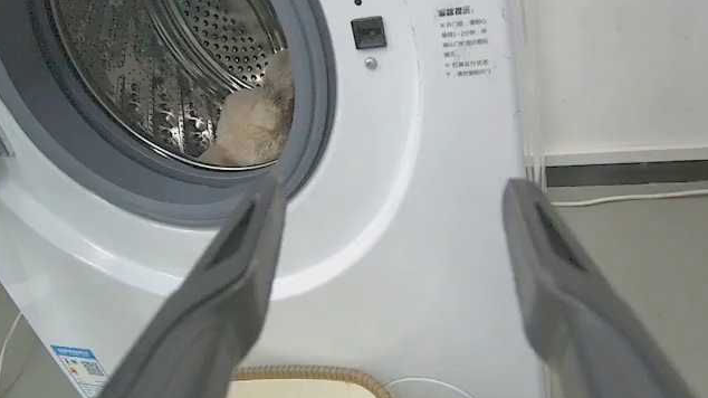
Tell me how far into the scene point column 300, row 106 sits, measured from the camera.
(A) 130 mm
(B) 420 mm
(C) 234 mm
B
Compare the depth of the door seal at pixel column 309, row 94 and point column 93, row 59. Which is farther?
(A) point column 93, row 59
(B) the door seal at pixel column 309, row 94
A
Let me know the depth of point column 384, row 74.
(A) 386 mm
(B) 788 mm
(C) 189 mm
A
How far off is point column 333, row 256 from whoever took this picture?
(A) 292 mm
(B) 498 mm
B
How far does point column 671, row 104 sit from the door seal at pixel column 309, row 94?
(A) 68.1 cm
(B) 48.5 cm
A
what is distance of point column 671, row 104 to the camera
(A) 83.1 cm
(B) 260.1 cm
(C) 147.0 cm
A
